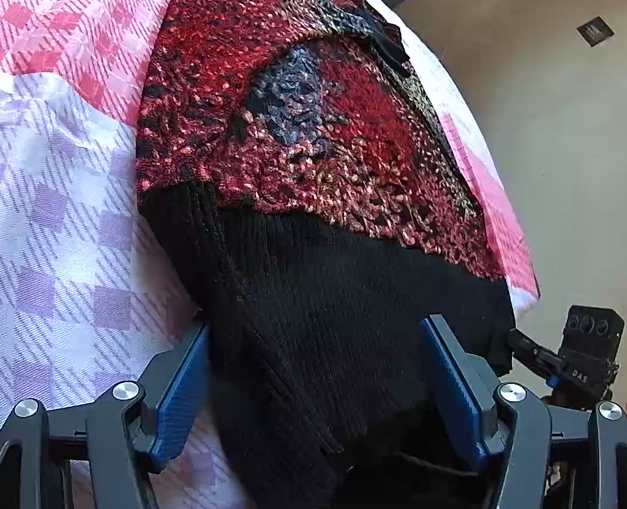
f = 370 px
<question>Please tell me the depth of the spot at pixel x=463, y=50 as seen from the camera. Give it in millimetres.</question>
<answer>around 1819 mm</answer>
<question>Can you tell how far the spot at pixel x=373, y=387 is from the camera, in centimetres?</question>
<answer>around 16.6 cm</answer>
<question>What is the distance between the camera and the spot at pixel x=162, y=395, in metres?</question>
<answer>around 0.076 m</answer>
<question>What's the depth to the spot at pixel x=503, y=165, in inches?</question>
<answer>around 65.7 in</answer>
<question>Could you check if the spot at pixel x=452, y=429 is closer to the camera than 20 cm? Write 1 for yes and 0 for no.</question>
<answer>1</answer>
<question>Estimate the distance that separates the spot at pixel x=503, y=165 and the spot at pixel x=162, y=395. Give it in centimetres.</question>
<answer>around 195.0 cm</answer>
